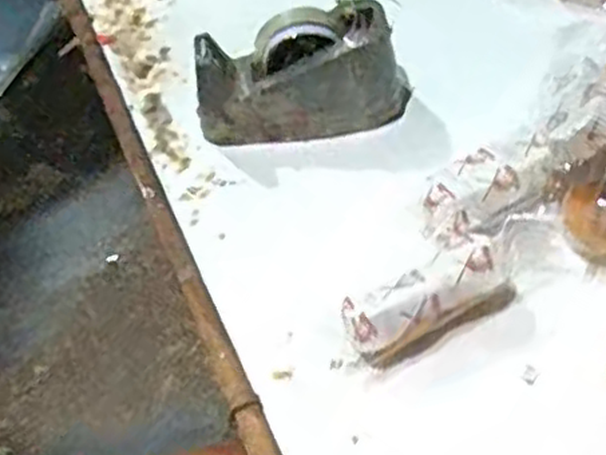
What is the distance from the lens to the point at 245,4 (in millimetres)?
916

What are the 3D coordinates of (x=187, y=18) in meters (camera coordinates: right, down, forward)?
(-0.135, -0.246, 0.909)

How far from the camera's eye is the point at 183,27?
90.1 cm

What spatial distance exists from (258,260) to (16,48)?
69.9 centimetres

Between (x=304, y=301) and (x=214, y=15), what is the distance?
40.4 cm

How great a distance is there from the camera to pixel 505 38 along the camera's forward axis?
2.974 ft

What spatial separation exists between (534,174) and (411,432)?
9.98 inches

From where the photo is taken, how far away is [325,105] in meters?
0.76

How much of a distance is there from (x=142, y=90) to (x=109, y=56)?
2.98 inches

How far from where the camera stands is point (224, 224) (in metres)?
0.74

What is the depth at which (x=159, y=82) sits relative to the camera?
85.4 cm

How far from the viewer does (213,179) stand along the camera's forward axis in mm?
774

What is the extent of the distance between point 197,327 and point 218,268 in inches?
3.17

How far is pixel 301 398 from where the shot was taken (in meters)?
0.63

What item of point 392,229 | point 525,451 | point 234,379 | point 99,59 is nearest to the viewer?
point 525,451

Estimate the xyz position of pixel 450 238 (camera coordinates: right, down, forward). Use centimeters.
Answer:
(12.8, 1.0, 66.1)

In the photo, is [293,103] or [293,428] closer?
[293,428]

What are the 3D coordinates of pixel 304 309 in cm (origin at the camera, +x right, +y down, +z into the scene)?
(0.1, 7.3, 67.6)

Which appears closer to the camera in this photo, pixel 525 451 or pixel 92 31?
pixel 525 451

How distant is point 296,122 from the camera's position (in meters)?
0.77

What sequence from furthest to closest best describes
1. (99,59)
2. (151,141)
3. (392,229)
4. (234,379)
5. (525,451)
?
(99,59) > (151,141) > (392,229) > (234,379) > (525,451)

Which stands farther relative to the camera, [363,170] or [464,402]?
[363,170]

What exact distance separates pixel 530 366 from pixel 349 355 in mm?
149
